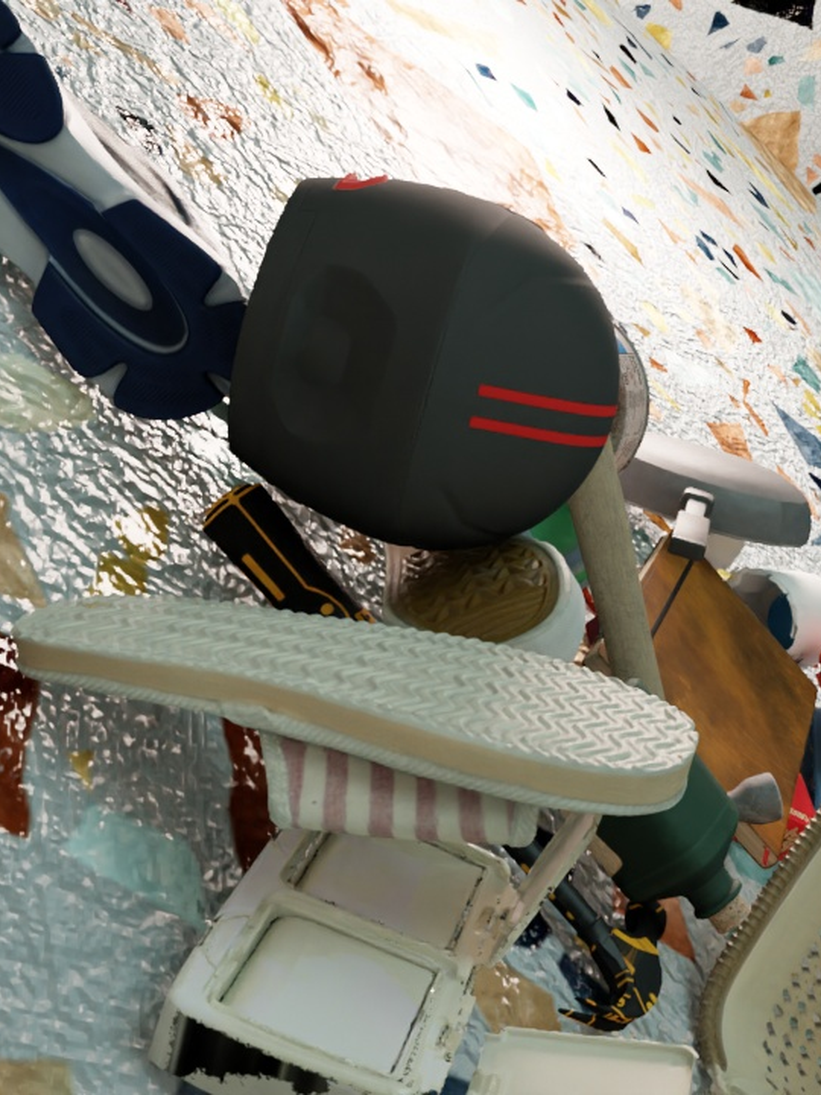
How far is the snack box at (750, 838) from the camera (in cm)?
90.4
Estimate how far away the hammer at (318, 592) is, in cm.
67.1
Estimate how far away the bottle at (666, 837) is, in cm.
70.5
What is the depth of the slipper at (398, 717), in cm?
51.7
